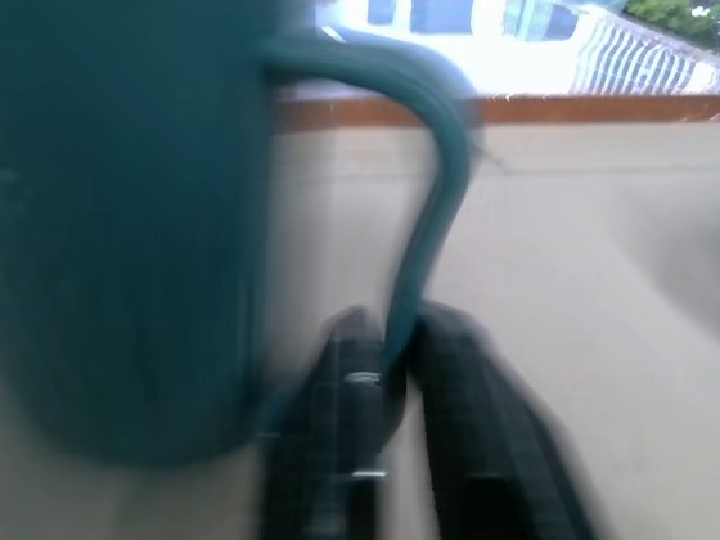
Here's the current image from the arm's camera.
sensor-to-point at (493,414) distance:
2.7 in
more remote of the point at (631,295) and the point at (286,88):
the point at (631,295)
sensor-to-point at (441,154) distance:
2.7 in
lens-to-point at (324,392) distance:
2.7 in
